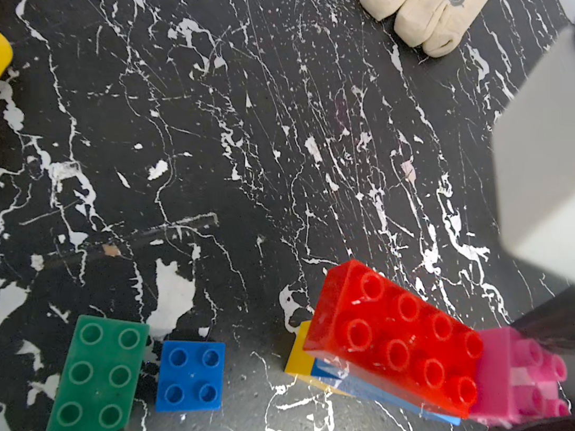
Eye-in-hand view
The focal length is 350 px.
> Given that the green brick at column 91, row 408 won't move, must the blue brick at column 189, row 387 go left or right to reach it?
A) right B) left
B
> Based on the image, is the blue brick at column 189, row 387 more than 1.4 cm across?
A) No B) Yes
B
